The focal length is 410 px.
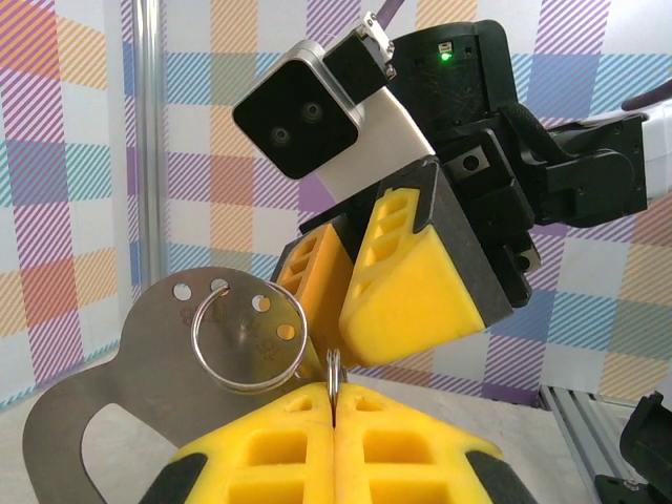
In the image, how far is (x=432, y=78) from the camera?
21.2 cm

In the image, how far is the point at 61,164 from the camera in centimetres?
61.9

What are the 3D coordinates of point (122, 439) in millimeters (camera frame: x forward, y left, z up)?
(489, 249, -223)

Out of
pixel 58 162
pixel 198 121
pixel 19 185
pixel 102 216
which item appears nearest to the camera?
pixel 19 185

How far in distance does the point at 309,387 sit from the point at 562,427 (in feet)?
2.059

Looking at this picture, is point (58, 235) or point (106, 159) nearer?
point (58, 235)

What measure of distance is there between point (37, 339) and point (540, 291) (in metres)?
0.777

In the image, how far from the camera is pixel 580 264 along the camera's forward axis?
2.083 ft

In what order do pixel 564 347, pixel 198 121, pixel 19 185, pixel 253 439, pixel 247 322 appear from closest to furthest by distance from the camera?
pixel 253 439
pixel 247 322
pixel 19 185
pixel 564 347
pixel 198 121

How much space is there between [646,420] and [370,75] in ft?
1.294

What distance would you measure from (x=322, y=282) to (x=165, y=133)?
74.8cm

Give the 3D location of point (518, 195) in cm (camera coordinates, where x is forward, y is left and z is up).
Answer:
(15.8, -7.2, 2.2)

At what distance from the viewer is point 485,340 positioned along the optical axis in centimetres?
69.6

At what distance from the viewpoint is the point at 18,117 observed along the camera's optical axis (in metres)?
0.547

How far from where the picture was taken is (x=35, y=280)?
595mm

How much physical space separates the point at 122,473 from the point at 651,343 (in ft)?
2.470

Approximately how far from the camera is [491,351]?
69.7cm

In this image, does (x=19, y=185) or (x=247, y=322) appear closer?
(x=247, y=322)

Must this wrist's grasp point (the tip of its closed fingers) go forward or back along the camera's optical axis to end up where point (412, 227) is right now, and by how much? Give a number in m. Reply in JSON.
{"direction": "forward", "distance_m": 0.024}

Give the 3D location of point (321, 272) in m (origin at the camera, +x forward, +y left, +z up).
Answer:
(0.142, 0.003, -0.007)

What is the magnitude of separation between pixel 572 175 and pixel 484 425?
463 mm

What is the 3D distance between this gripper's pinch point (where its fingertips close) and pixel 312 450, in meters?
0.028

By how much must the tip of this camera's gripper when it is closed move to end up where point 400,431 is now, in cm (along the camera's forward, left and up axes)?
(-2.1, -1.2, 0.4)

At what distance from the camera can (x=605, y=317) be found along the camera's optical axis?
2.102 ft

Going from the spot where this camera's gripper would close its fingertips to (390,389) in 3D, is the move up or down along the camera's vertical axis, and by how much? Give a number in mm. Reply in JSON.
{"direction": "down", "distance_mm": 178}

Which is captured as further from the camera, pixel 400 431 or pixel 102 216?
pixel 102 216

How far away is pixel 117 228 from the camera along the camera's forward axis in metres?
0.744
